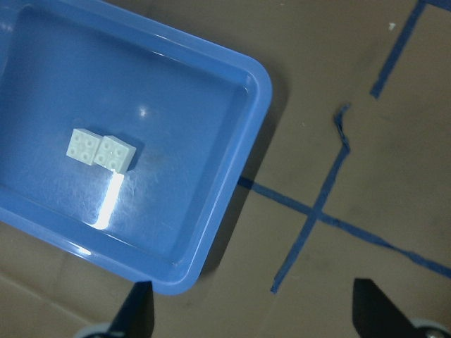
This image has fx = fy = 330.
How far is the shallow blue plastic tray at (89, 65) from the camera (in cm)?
35.9
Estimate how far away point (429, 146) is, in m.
0.324
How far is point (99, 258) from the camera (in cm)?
35.8
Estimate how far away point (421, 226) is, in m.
0.333
